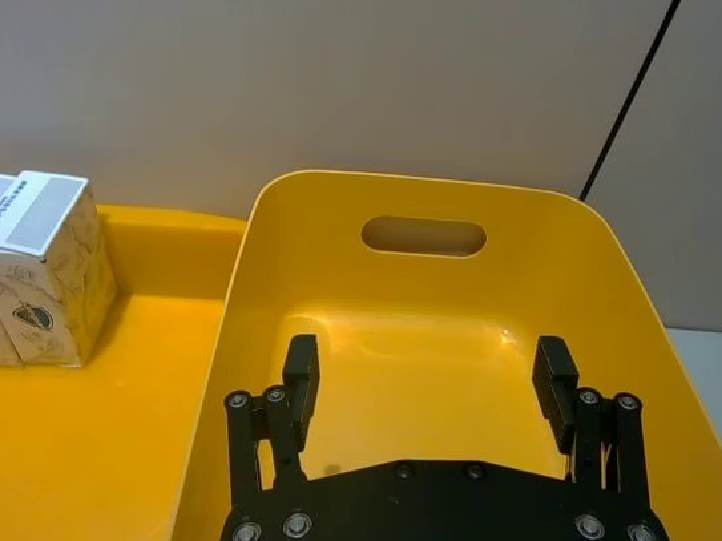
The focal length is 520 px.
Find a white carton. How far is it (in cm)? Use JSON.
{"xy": [37, 249], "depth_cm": 24.9}
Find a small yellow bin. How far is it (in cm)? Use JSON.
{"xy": [427, 338], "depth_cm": 37.4}
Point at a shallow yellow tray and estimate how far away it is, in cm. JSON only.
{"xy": [79, 451], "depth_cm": 28.4}
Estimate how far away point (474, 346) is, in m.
0.375
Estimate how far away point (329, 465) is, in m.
0.301
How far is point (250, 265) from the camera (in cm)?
27.0
